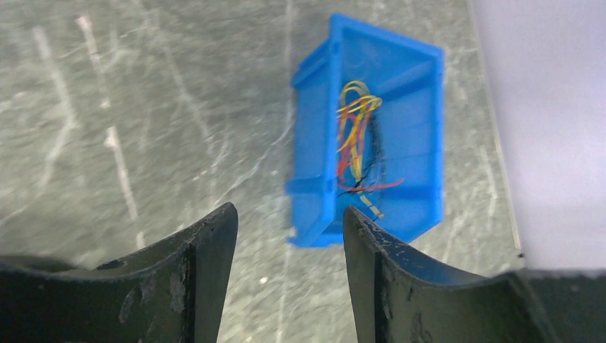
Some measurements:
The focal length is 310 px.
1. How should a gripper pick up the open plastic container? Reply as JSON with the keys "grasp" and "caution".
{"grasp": "pinch one side wall at the rim", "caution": "keep it level so the contents don't spill"}
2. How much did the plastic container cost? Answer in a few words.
Can't tell from the photo.
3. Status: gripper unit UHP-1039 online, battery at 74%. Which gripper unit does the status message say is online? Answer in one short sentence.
The unit online is UHP-1039.
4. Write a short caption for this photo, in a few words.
Gripper above a blue bin of cords
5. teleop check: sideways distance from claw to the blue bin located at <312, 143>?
16 mm right
